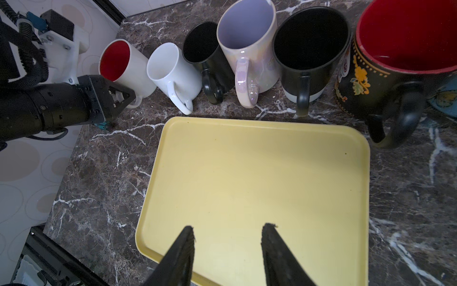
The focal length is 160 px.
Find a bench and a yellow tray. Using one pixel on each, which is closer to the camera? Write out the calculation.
Bench: pixel (99, 173), depth ≈ 43.6 cm
Yellow tray: pixel (247, 161), depth ≈ 29.0 cm
Compare the depths: 29.0 < 43.6
Closer: yellow tray
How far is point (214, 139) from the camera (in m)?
0.326
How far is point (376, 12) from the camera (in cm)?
17.7
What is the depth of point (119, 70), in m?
0.357
